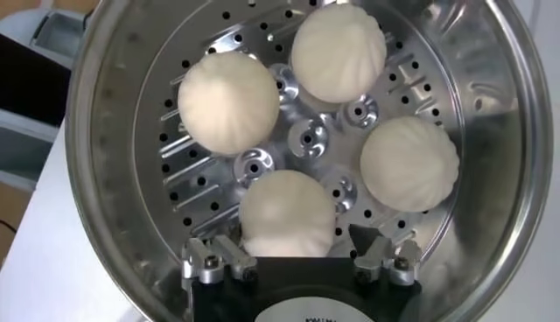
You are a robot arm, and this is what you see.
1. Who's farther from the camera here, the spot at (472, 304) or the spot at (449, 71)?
the spot at (449, 71)
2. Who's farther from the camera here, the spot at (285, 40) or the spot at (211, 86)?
the spot at (285, 40)
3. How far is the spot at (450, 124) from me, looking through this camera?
0.261 m
